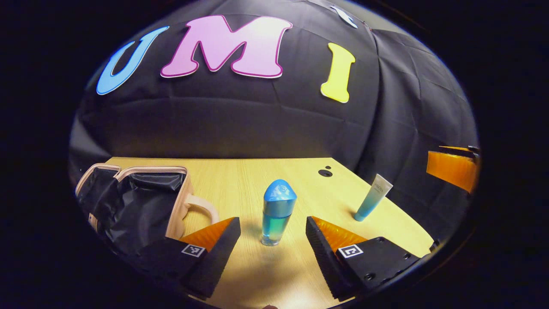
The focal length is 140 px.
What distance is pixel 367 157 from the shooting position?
657 millimetres

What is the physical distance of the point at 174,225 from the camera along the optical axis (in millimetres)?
138

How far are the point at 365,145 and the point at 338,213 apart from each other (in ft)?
1.772

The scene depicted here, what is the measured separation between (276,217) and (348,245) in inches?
3.42

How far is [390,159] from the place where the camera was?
0.537 m

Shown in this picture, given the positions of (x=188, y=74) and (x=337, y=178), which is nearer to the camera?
(x=188, y=74)

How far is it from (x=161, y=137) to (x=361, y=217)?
65.9 centimetres

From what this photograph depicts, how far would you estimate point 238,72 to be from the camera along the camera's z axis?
12.06 inches

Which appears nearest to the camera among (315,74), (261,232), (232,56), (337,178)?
(261,232)

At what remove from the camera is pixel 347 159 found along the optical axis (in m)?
0.682

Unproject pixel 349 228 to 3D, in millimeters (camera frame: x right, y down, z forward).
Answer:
(164, 185, 245)

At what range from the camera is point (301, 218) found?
278 millimetres

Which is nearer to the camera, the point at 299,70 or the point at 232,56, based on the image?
the point at 232,56

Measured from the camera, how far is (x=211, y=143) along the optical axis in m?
0.433

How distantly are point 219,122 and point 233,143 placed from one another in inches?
3.90

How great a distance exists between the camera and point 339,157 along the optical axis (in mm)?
651

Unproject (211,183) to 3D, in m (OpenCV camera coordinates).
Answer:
(-0.183, 0.083, 0.348)

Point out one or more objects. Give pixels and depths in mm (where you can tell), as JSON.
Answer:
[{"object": "wooden table", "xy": [296, 274]}, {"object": "white-and-blue tube", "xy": [372, 197], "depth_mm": 239}, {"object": "pink suitcase", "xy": [141, 195]}, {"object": "blue bottle", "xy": [277, 212], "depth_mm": 136}]
